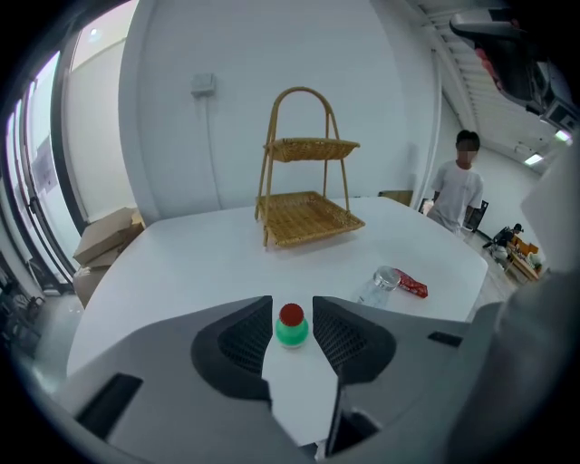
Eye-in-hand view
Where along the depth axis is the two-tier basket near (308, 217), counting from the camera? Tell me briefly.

15.7 inches.

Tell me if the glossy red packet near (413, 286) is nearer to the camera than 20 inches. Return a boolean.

True

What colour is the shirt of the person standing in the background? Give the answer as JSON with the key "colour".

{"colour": "white"}

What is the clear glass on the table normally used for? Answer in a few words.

Holding drinks.

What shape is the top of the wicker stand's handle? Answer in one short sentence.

It is a rounded arch.

